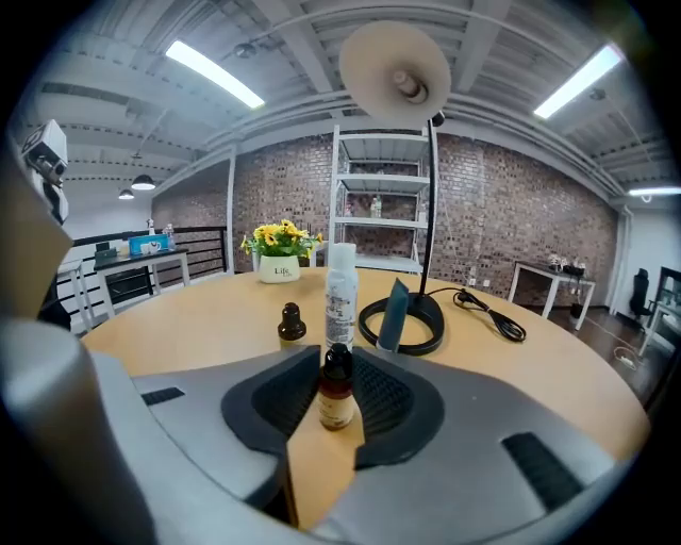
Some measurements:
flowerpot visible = true
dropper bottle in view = true
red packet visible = false
